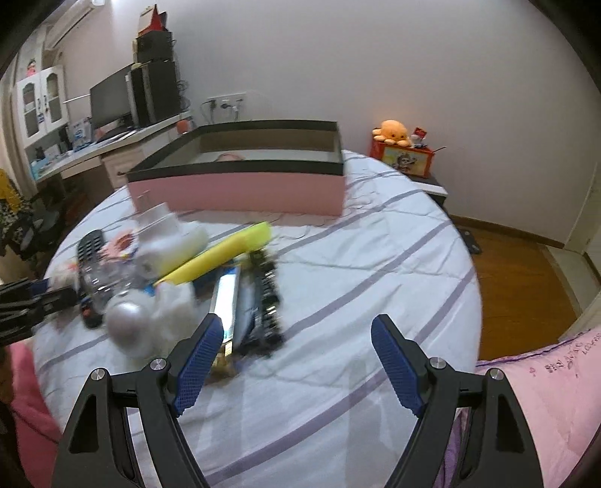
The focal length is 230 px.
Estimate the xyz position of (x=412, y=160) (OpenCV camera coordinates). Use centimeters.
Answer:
(61.3, -51.2, 103.7)

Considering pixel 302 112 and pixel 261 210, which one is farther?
pixel 302 112

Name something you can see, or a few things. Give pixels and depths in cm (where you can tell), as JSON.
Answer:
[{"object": "narrow box", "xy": [225, 300], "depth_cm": 14.4}, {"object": "orange plush", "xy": [393, 131], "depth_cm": 96.4}, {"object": "wooden floor", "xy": [518, 262]}, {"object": "pink quilt", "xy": [540, 405]}]

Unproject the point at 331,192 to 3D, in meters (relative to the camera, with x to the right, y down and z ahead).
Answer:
(0.036, -0.066, 0.225)

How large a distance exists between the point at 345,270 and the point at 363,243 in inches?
1.57

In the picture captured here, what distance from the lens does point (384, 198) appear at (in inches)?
10.53

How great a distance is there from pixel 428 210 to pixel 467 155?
1430 mm

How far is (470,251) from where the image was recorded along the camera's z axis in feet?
4.01

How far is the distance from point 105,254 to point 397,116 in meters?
1.43

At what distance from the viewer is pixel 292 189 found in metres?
0.23

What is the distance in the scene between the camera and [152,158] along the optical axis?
0.28 metres

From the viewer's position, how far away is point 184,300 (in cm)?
11.4

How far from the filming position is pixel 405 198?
0.885 ft

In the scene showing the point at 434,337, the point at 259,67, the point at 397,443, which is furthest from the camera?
the point at 259,67

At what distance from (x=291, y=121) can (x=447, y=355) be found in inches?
16.72

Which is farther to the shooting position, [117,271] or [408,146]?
[408,146]

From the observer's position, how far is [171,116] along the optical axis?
997 millimetres

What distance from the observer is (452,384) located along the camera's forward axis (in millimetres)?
56
